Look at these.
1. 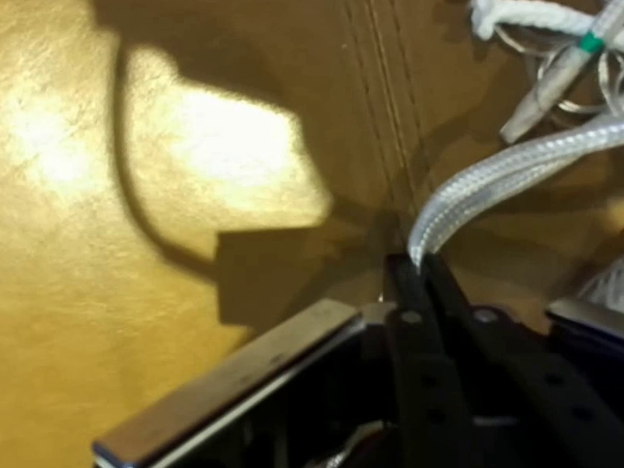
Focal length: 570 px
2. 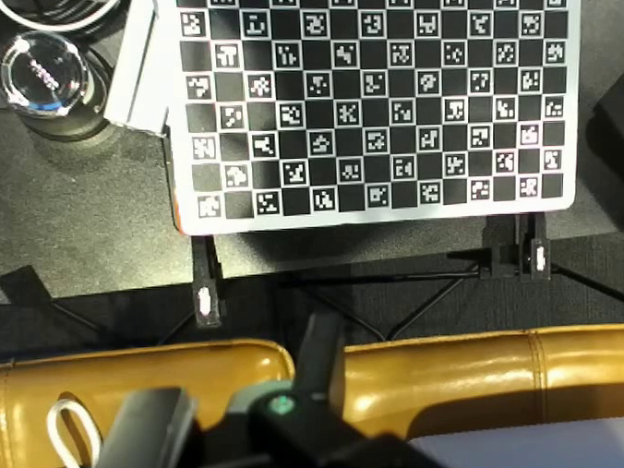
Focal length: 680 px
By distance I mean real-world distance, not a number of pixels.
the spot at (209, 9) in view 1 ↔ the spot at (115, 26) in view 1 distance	1.1 inches
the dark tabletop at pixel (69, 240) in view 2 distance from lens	21.2 inches
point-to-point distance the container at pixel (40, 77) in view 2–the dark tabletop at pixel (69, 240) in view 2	4.8 inches
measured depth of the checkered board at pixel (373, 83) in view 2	19.0 inches
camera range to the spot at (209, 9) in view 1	6.2 inches
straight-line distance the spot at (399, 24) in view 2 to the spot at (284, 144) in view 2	4.6 inches
